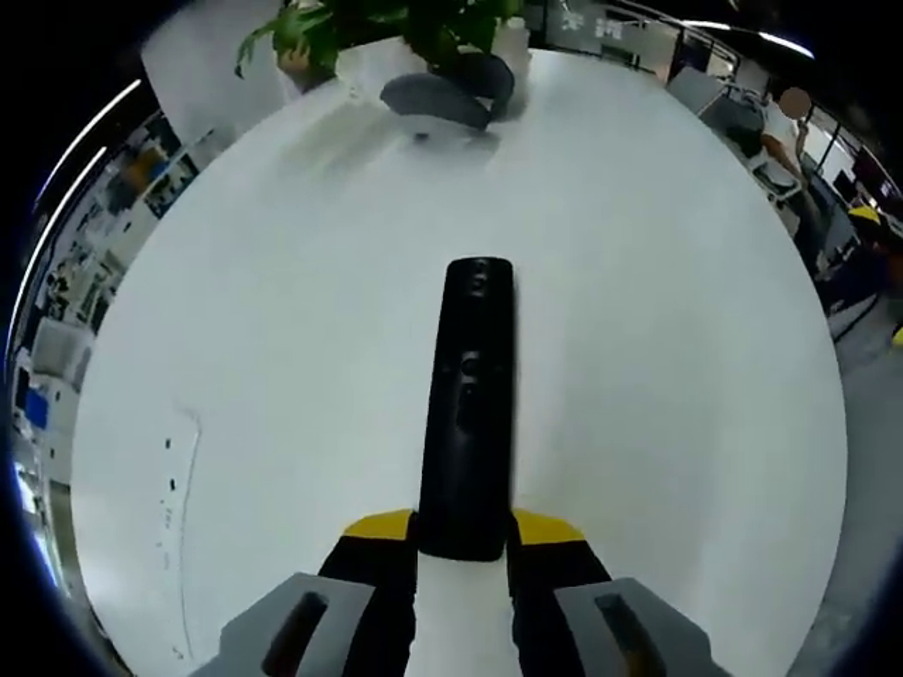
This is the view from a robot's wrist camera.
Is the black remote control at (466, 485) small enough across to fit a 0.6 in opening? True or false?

False

